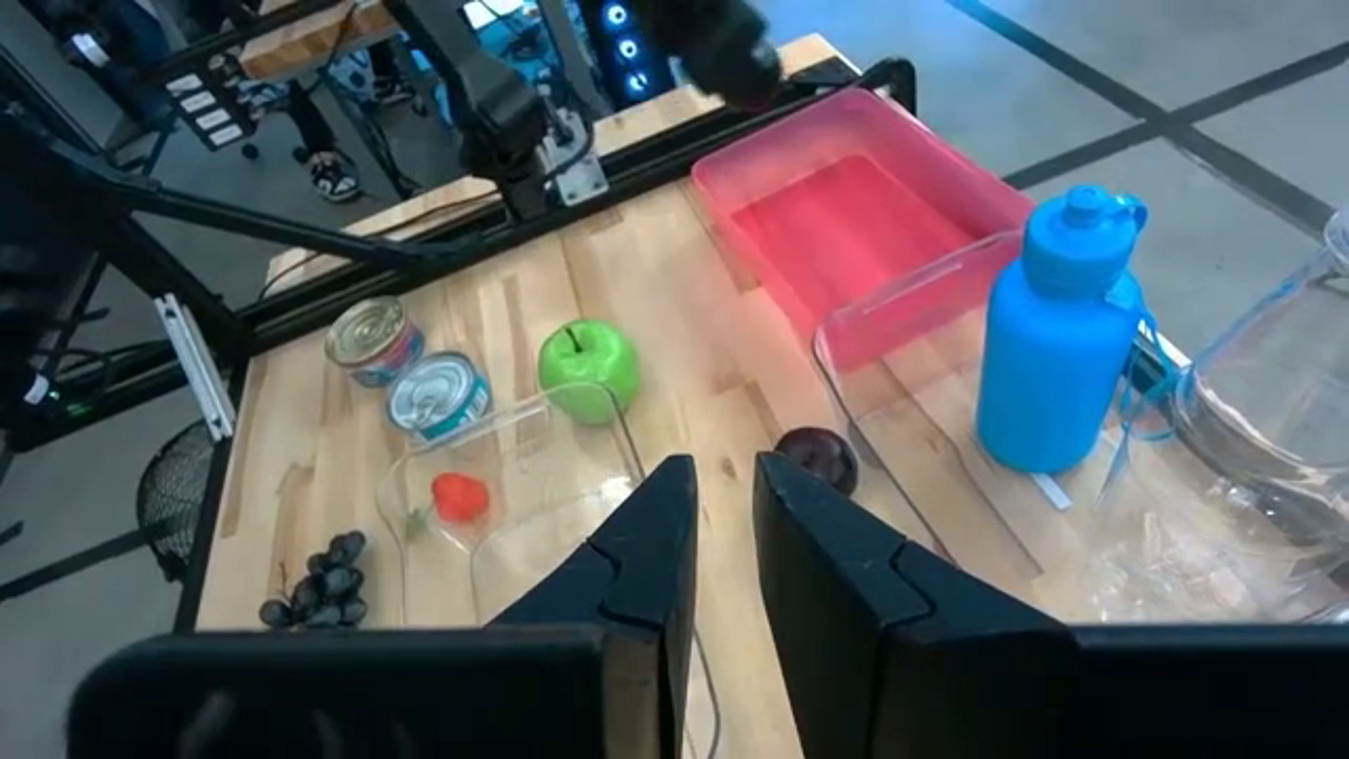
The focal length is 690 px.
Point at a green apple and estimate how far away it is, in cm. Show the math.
Position in the image: (587, 355)
Edge pixels: (553, 333), (626, 406)
Size in pixels = √((626 − 553)² + (406 − 333)²) = 103 px
True size ≈ 8.1 cm
Depth = focal length × true size ÷ size in pixels = 690 × 8.1 ÷ 103 = 54.3 cm
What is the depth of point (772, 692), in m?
0.406
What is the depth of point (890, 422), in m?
0.497
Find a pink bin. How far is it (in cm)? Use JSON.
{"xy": [846, 199], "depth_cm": 65.9}
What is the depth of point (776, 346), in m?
0.570
